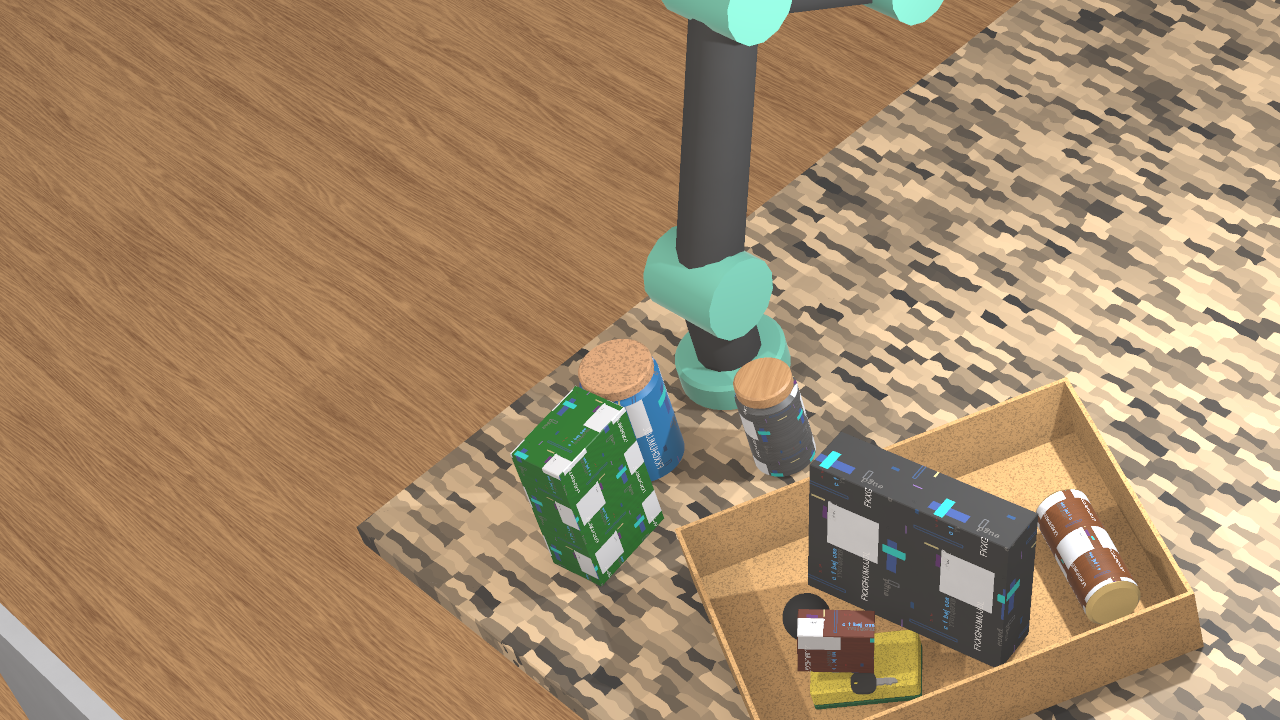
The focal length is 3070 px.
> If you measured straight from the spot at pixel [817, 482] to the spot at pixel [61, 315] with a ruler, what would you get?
about 2.10 m
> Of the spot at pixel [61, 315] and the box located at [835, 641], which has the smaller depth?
the box located at [835, 641]
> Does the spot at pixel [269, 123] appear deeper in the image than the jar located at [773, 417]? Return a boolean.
true
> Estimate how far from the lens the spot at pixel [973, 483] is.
about 2.95 m
